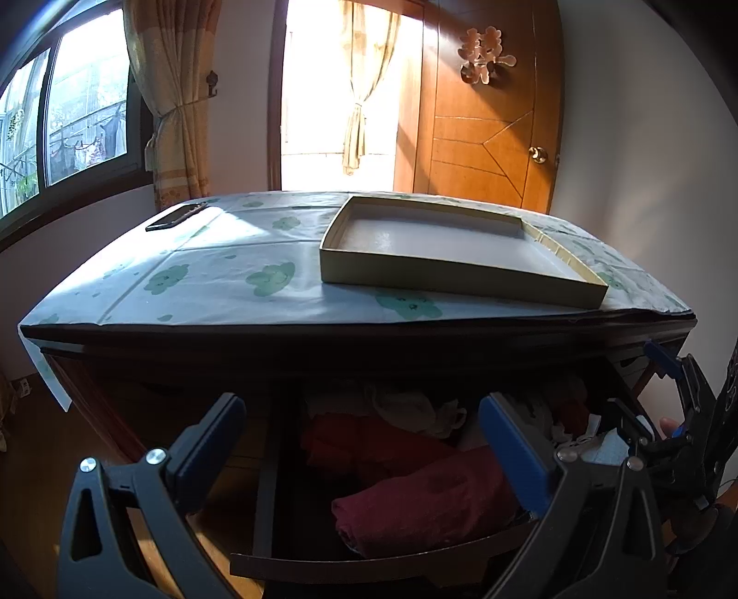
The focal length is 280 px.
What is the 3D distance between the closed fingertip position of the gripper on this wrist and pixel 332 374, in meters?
0.075

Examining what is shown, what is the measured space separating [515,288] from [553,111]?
3.257 feet

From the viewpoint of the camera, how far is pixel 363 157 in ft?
8.874

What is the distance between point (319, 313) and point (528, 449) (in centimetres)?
15.4

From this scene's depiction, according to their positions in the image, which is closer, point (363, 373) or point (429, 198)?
point (363, 373)

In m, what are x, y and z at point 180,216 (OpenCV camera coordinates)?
(-0.332, -0.182, 0.420)

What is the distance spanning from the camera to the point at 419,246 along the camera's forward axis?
1.043 feet

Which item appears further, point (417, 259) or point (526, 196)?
point (526, 196)

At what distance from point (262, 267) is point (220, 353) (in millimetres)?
100

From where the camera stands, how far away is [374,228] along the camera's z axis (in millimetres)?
366

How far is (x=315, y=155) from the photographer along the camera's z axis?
8.213 feet

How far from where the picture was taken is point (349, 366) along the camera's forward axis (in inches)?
7.81

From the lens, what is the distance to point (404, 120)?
1312mm

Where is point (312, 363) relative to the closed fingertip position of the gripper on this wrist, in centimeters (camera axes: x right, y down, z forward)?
(-3.3, -0.1, 6.5)

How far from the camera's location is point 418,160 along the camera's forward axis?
51.51 inches

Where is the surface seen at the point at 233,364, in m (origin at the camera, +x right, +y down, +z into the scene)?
(-0.093, 0.036, 0.191)

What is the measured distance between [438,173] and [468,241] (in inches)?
42.48

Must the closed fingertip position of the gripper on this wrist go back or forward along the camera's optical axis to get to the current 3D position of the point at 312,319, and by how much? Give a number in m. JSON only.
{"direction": "forward", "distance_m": 0.055}

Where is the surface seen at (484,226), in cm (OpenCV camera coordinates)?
(20.2, -14.4, 41.3)

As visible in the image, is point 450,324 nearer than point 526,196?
Yes

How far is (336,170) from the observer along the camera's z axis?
2.674 meters

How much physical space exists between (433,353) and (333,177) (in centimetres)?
292.3

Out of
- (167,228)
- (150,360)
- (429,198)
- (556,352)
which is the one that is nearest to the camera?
(150,360)

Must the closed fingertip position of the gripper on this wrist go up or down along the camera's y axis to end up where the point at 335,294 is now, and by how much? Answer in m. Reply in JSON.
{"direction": "up", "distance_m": 0.051}

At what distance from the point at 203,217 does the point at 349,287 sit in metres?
0.367

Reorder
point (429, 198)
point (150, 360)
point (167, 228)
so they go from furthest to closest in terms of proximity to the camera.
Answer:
point (429, 198), point (167, 228), point (150, 360)

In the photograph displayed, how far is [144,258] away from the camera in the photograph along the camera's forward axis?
27.6 cm
